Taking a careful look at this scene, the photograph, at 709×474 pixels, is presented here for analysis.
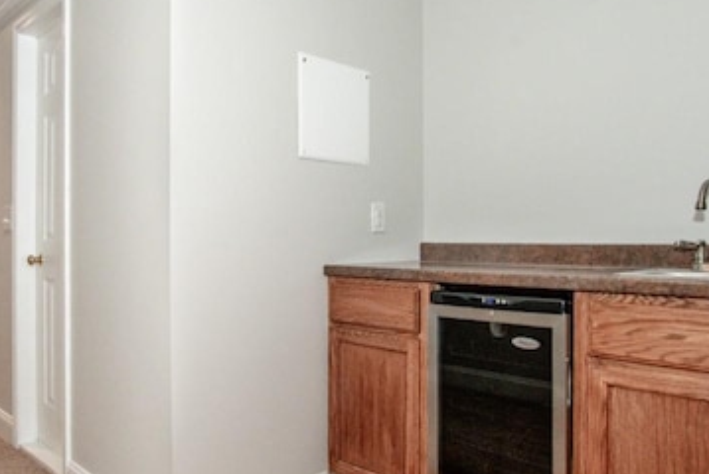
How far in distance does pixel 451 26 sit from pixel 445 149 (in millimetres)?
559

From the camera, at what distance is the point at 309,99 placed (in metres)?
2.39

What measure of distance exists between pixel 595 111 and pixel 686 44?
1.20 ft

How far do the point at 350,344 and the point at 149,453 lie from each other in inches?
32.5

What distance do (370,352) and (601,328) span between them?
32.4 inches

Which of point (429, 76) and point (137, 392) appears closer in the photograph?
point (137, 392)

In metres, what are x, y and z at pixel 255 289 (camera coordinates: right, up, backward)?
(-0.36, -0.19, -2.22)

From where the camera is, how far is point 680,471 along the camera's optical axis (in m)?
1.74

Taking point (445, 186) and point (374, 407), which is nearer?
point (374, 407)

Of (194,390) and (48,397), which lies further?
(48,397)

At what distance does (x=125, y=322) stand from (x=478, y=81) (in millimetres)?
1828

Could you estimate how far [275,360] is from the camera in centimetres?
230

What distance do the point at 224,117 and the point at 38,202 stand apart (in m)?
1.47

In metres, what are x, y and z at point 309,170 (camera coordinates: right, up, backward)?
(-0.18, 0.26, -2.41)

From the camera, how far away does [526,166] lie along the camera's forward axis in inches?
108

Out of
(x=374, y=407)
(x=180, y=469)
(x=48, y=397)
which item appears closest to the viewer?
(x=180, y=469)

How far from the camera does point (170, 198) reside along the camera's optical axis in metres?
1.95

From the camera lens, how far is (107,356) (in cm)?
228

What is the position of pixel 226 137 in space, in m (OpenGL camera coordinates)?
(-0.44, 0.34, -2.10)

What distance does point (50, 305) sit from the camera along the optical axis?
288cm

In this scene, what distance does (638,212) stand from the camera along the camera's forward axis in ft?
8.12

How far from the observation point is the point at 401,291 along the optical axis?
2259 mm

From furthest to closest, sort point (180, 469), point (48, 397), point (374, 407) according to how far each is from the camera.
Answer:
point (48, 397)
point (374, 407)
point (180, 469)
